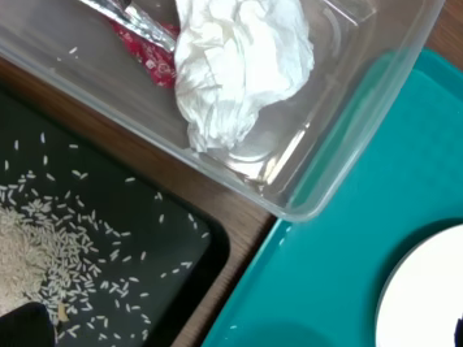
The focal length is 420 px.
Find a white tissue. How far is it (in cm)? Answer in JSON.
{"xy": [245, 47], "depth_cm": 29.4}
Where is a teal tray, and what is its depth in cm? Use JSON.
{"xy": [458, 164], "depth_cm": 38.5}
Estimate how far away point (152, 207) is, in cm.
33.5
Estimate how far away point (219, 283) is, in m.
0.349
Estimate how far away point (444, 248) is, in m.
0.379
